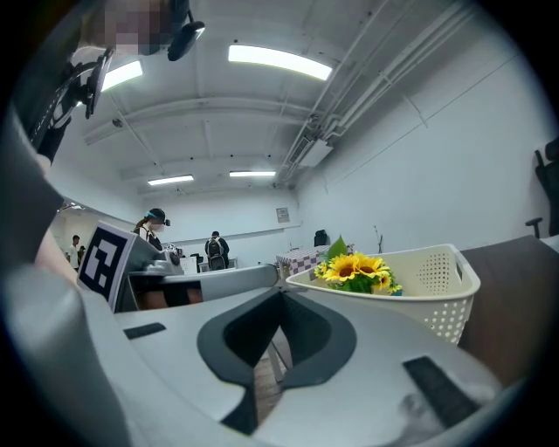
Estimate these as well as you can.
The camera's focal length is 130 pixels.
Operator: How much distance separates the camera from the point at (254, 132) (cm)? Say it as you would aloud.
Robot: two hundred fifty-seven centimetres
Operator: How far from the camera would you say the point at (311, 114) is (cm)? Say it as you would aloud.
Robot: one hundred seventy-eight centimetres
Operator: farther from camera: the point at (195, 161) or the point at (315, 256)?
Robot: the point at (195, 161)
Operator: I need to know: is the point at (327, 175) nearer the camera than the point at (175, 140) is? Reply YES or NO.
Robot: NO
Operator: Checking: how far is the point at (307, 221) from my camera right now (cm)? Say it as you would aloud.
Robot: four hundred thirty-five centimetres
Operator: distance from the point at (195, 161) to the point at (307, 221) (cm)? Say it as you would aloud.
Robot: three hundred eighty centimetres
